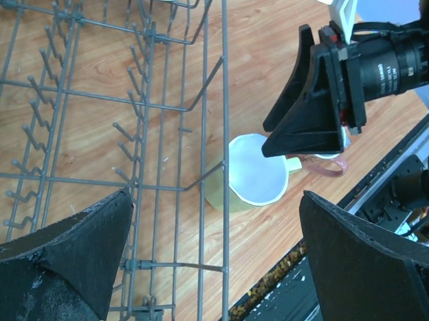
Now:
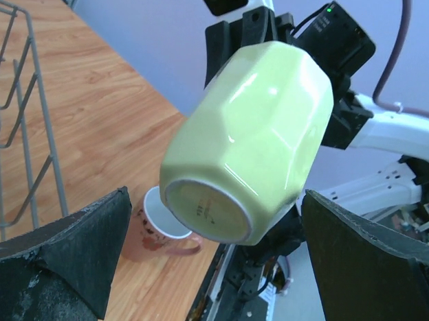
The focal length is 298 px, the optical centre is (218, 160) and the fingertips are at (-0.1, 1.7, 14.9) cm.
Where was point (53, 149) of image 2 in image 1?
[225, 51]
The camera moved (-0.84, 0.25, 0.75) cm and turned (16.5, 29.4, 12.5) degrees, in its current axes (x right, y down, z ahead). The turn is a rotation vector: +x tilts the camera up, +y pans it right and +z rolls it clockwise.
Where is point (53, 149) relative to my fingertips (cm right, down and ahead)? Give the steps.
In image 1: (225, 51)
Lens distortion: small
Without the rotation = (225, 51) rotated by (-16.5, -29.4, -12.5) degrees = (47, 153)
Parallax in x = 47 − 53 = -6 px, too small to triangulate
Estimated depth ≈ 26.5 cm
Right of the camera = (x − centre x) × depth / focal length = (53 − 218) × 26.5 / 298 = -14.7 cm
Down from the camera = (y − centre y) × depth / focal length = (149 − 160) × 26.5 / 298 = -1.0 cm
From the fingertips = (right, down, depth) − fingertips = (-14.7, -1.0, 26.5) − (-0.1, 1.7, 14.9) = (-14.6, -2.7, 11.6) cm
Between the fingers? no
